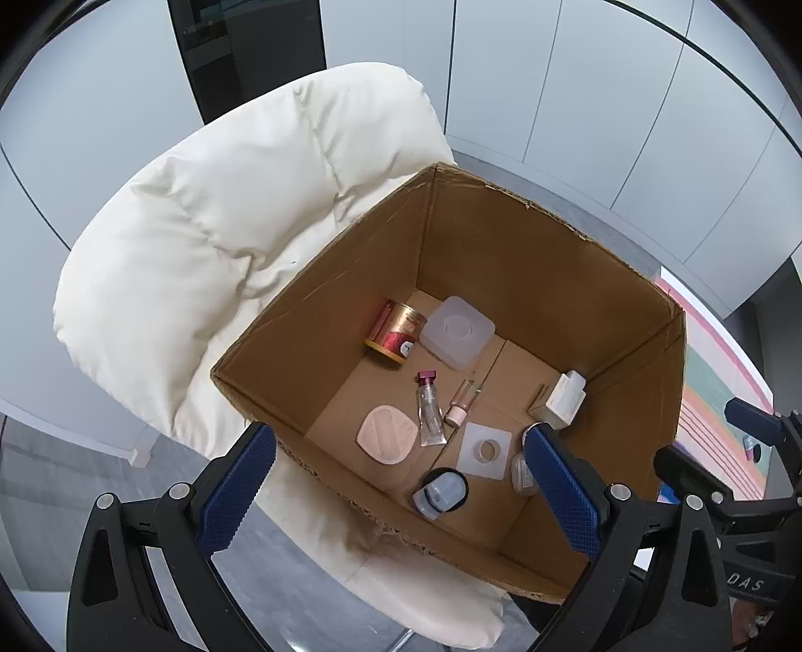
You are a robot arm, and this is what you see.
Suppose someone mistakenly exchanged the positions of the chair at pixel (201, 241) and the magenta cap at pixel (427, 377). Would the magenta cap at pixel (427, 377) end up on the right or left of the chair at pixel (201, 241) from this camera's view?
left
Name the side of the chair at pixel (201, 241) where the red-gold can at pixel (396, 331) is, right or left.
right
